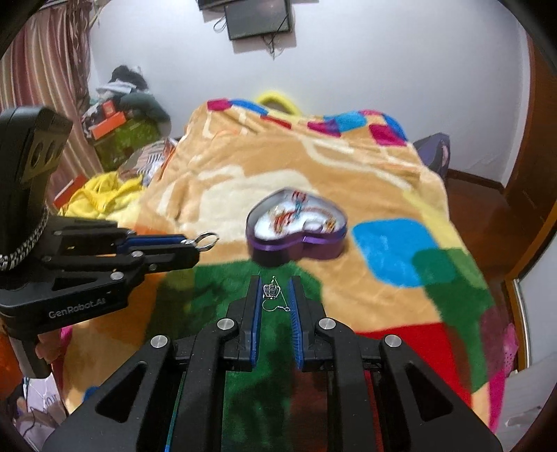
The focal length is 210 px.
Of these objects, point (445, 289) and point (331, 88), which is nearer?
point (445, 289)

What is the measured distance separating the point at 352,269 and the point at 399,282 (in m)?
0.049

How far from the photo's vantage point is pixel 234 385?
0.122 metres

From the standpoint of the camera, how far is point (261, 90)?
1231 millimetres

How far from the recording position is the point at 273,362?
13.6cm

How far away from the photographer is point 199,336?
6.9cm

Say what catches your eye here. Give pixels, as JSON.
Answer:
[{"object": "small silver crown earring", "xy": [271, 291]}]

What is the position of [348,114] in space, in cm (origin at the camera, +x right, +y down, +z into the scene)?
(27.4, -40.5, 64.3)

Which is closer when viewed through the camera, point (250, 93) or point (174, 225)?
point (174, 225)

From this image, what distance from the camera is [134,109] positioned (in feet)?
3.986

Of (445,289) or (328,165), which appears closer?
(445,289)

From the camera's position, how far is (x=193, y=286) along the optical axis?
7.69 inches

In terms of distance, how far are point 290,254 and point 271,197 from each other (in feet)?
0.265

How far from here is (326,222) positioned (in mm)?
220

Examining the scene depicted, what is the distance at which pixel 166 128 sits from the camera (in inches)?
61.98

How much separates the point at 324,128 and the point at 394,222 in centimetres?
55.5

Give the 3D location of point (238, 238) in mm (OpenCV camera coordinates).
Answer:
(-36, 10, 240)

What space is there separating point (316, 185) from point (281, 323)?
215 millimetres
